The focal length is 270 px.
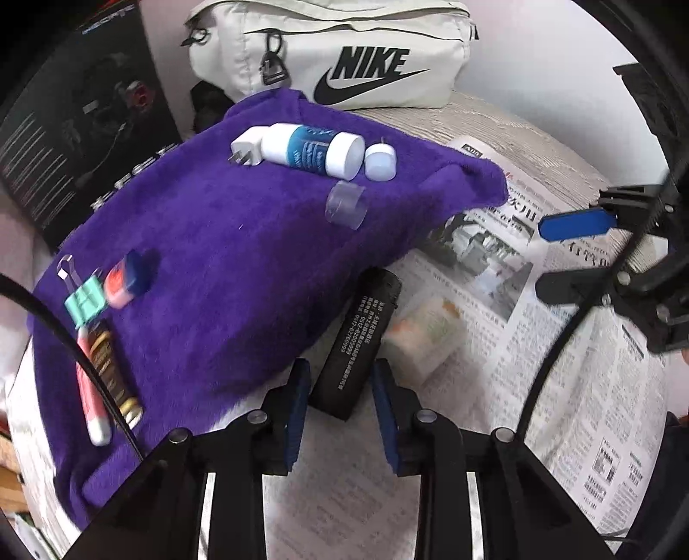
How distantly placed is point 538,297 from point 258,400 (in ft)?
0.491

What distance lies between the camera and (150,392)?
0.380 ft

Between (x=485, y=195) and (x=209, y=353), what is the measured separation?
213 mm

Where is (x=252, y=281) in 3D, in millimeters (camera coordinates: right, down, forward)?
(-51, -10, 147)

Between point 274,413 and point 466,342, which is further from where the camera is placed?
point 466,342

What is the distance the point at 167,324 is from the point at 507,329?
204mm

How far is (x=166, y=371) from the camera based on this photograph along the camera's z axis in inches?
4.80

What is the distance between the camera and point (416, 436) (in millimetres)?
74

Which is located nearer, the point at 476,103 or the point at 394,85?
the point at 394,85

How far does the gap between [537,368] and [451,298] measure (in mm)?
71

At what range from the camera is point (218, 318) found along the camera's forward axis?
13.7cm

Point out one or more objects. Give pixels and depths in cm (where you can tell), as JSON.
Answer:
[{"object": "teal binder clip", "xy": [84, 300]}, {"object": "small white jar", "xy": [422, 332], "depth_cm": 10.9}, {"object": "clear cap", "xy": [347, 209]}, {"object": "white-and-blue bottle", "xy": [310, 149], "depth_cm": 16.5}, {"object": "pink pen", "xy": [91, 396]}]

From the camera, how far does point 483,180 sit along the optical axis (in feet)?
0.514

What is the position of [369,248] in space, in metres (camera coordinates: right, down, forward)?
(0.013, -0.023, 0.120)

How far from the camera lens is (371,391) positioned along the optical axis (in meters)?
0.122

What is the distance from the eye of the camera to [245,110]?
0.203 m

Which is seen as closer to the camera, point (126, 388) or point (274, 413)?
point (274, 413)

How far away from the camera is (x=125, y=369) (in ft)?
0.392
